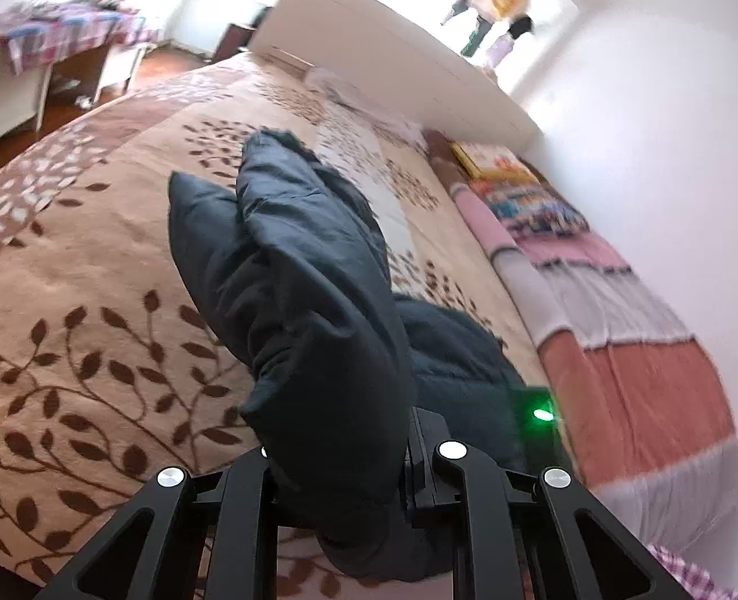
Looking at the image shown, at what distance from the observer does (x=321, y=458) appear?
7.4 cm

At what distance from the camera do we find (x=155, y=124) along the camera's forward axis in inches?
18.83

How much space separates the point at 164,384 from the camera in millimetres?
238

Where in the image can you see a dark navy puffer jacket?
(302,280)

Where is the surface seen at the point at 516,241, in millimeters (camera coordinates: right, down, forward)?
(502, -200, 1088)

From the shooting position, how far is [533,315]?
2.518 ft

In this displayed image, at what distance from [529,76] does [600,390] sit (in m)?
2.539

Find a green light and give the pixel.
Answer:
[539, 414]

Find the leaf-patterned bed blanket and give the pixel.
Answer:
(59,308)

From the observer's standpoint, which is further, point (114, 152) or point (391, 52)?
point (391, 52)

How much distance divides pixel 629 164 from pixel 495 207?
35.08 inches

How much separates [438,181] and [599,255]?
0.706 meters

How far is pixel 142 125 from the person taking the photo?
45.5 centimetres

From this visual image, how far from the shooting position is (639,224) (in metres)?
1.134

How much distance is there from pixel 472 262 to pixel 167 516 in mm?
882

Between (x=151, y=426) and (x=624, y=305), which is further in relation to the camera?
(x=624, y=305)

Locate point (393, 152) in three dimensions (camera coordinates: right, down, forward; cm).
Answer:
(9.6, -57.0, 124.4)

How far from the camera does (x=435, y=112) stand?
1.741m

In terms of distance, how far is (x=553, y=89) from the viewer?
6.098ft

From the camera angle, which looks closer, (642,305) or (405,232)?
(405,232)
